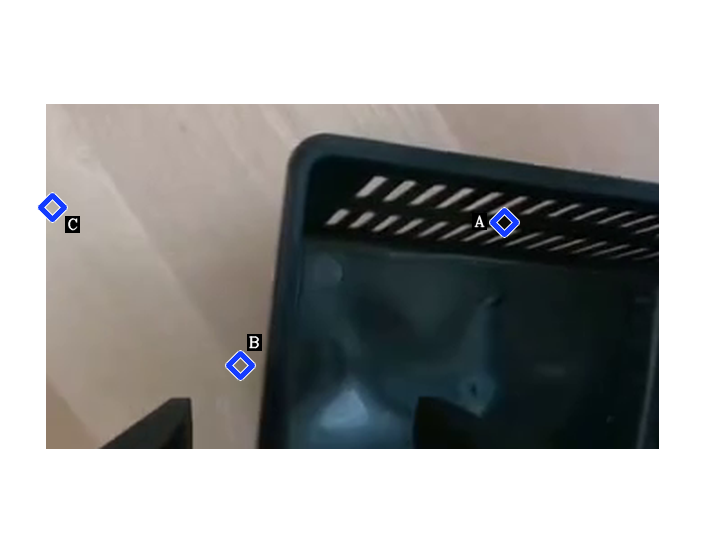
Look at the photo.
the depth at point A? 151 mm
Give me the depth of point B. 164 mm
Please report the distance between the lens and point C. 148 mm
